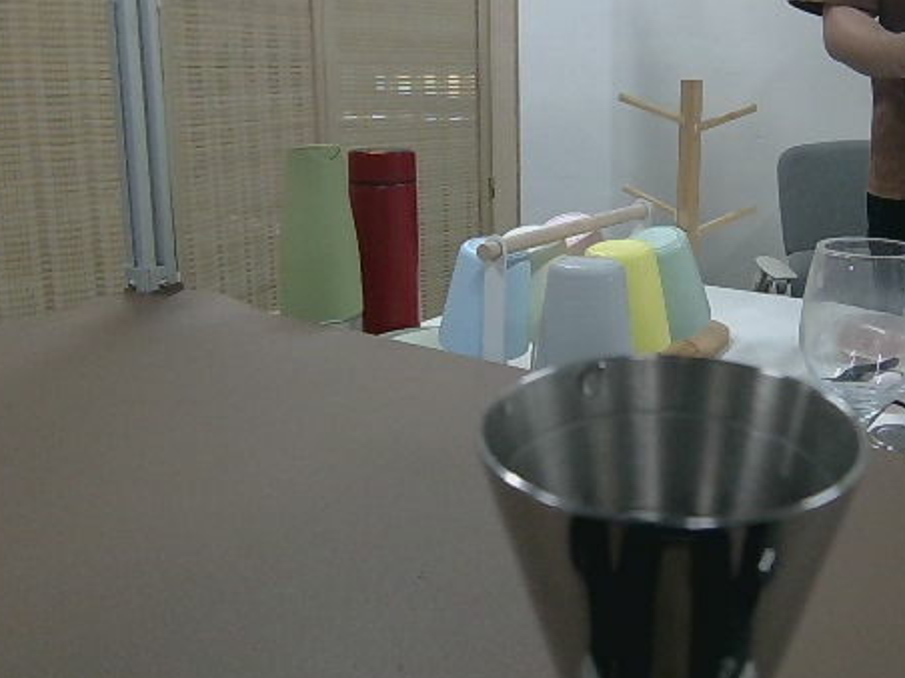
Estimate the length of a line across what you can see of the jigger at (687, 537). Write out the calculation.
True size ≈ 6.9 cm
Edge pixels: (509, 537), (831, 537)
Size in pixels = 831 - 509 = 322 px
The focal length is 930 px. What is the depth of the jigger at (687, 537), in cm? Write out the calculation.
Distance from the camera = focal length * true size / size in pixels = 930 * 6.9 / 322 = 19.9 cm
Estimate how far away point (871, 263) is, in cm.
54.2
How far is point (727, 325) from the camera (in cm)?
111.5
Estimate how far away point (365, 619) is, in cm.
34.5
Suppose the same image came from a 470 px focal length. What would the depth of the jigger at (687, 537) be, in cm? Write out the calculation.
Distance from the camera = focal length * true size / size in pixels = 470 * 6.9 / 322 = 10.1 cm
